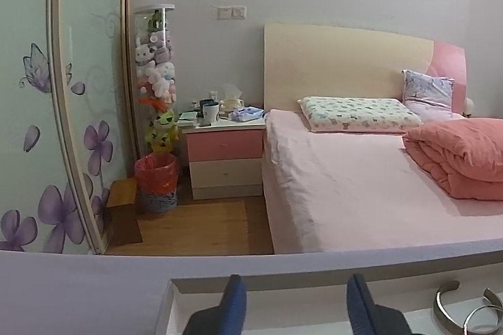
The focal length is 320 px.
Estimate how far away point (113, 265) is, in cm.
27.8
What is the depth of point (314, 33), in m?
1.80
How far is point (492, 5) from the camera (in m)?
1.87
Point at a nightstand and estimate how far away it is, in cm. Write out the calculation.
Pixel: (224, 151)
Opposite edges: (223, 119), (228, 197)
Size in pixels = √((228 − 223)² + (197 − 119)²) = 78 px
True size ≈ 46.2 cm
Depth = focal length × true size ÷ size in pixels = 320 × 46.2 ÷ 78 = 189.5 cm
